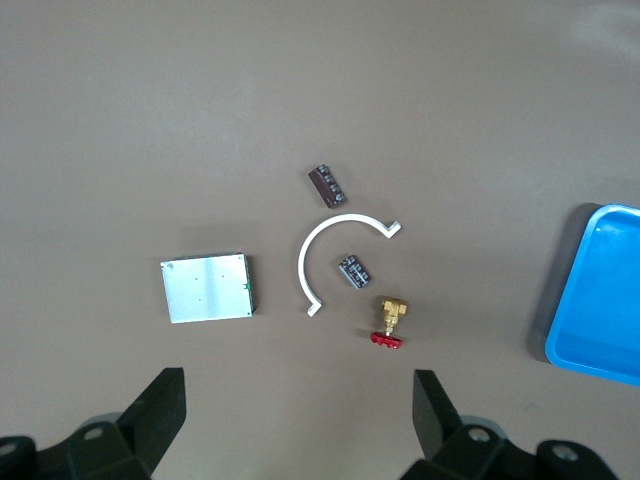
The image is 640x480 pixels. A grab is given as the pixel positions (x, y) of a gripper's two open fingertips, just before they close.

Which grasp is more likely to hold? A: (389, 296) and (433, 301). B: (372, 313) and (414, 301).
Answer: B

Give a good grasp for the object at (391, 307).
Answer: [[375, 316], [400, 321]]

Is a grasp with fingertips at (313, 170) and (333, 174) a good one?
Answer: No

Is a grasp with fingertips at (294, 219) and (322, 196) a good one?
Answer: No

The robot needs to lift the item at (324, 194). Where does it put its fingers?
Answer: [[313, 195], [341, 177]]

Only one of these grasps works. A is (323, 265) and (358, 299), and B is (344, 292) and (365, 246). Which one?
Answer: B

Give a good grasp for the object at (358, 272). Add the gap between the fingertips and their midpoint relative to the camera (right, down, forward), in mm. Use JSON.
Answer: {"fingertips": [[341, 279], [367, 261]], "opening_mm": 49, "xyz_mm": [49, 41, 614]}

